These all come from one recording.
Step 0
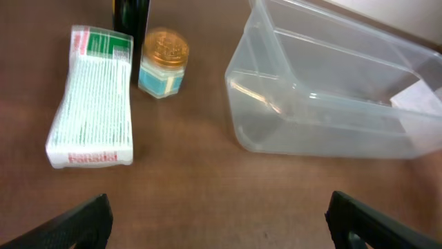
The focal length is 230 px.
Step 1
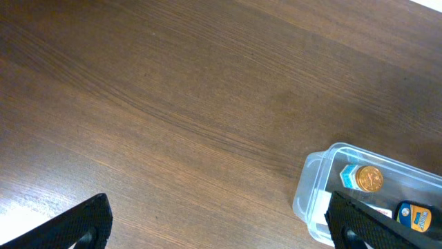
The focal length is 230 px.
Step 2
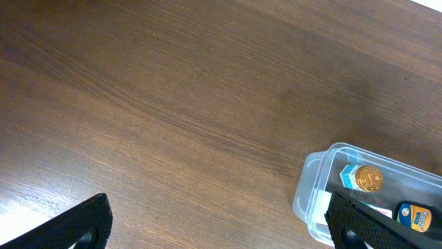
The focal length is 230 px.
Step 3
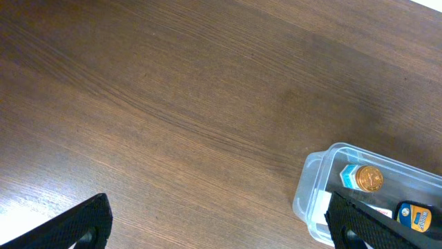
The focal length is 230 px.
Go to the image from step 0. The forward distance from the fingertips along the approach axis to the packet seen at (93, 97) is 8.2 cm.
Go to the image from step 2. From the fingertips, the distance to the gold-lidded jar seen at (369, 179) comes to 33.7 cm.
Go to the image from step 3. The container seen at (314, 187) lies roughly 24.7 cm from the fingertips.
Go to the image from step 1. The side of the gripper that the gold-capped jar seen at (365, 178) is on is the right.
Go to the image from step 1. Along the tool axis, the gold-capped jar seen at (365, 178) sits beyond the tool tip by 19.9 cm.
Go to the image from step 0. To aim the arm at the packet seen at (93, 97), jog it 9.2 cm to the left and 1.9 cm up.
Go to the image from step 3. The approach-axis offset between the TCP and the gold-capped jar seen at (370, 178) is 19.9 cm.
